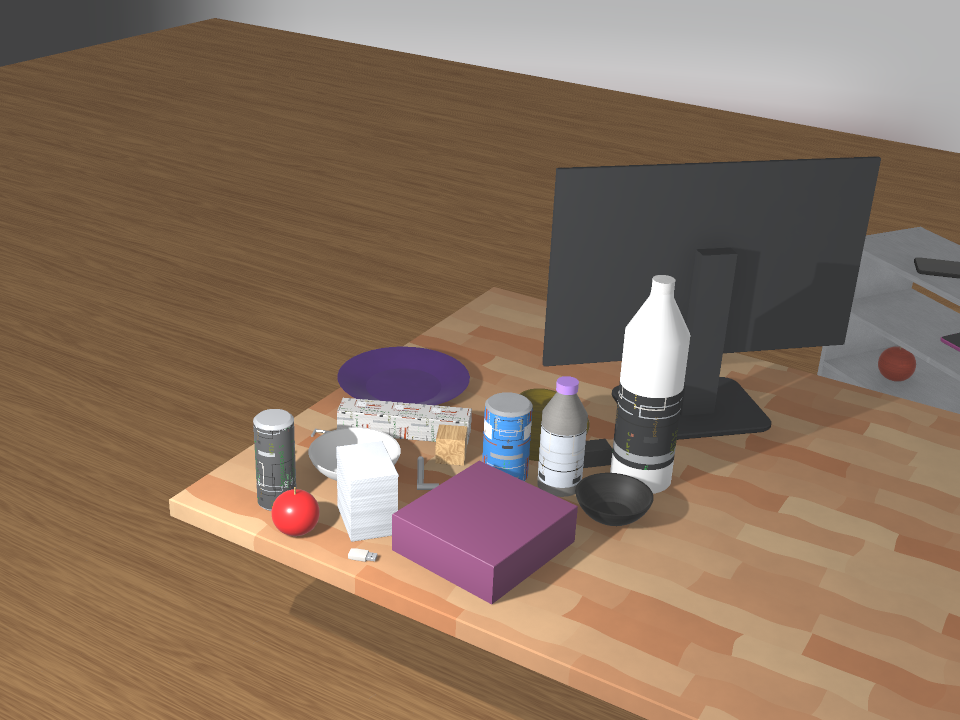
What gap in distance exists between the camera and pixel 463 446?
173.8 cm

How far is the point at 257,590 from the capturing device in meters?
2.52

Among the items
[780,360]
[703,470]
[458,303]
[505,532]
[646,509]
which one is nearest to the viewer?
[505,532]

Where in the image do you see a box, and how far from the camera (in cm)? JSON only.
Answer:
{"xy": [484, 530], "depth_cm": 151.2}

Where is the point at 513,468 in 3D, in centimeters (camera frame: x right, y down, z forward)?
(4.7, 15.2, 168.8)

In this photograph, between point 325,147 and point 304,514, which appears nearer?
point 304,514

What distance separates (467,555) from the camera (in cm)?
147.0

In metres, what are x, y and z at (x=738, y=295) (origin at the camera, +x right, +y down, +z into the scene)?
(0.395, -0.098, 1.844)

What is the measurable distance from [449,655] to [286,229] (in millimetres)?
2338

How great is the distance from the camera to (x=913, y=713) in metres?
1.33

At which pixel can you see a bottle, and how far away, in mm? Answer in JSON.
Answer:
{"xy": [562, 440], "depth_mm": 1649}

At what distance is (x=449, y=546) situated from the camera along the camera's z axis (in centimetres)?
148.6

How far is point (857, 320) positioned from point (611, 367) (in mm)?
728

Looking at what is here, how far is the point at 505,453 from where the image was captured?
1.68 metres

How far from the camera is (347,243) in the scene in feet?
13.96

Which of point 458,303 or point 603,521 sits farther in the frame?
point 458,303

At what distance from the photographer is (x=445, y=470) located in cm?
174.0

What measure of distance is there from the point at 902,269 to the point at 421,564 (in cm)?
130.6

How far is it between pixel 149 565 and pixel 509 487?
125.7cm
